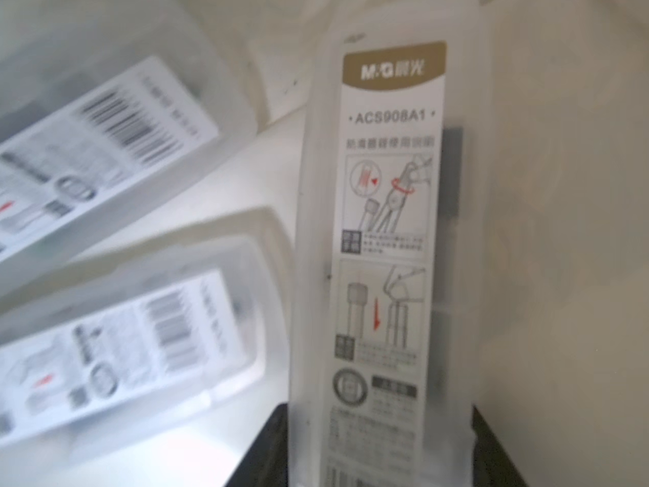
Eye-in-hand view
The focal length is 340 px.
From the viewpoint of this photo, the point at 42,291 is 10.6 cm away.
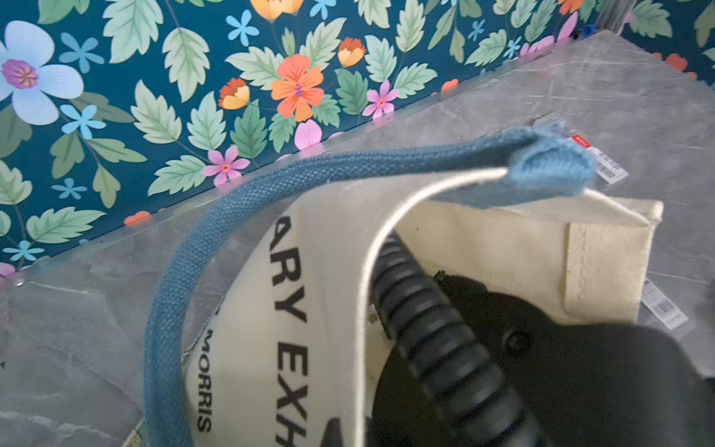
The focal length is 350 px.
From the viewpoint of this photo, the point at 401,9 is 45.3 cm away.
